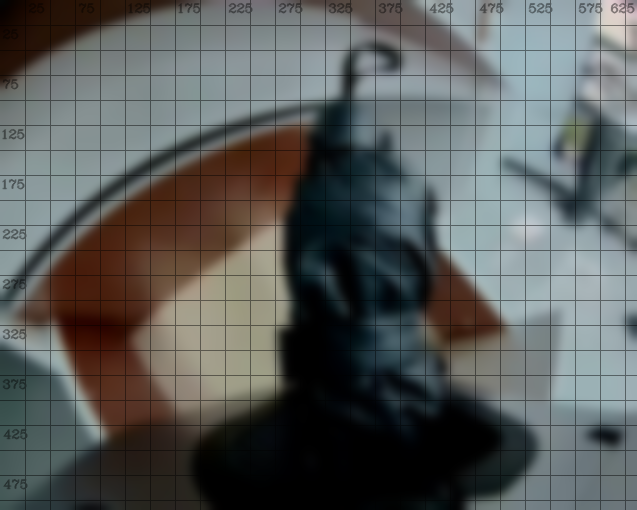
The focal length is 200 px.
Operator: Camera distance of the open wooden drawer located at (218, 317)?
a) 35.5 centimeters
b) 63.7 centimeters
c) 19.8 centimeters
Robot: c
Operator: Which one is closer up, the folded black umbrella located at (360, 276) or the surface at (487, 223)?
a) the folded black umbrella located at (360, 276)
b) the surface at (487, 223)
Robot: a
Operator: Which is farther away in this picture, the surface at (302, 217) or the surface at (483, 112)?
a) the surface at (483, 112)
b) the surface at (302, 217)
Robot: a
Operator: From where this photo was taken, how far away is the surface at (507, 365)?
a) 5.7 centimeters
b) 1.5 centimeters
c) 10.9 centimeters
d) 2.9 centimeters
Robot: c
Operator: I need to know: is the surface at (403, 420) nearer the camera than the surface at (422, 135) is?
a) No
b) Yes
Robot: b
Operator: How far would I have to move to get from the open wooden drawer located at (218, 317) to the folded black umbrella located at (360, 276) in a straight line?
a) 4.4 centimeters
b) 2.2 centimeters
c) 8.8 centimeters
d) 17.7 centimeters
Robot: d
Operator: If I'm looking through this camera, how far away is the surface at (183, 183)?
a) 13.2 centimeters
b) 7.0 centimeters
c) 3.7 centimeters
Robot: a
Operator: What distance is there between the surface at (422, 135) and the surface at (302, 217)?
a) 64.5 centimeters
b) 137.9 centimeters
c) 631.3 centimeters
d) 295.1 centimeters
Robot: a
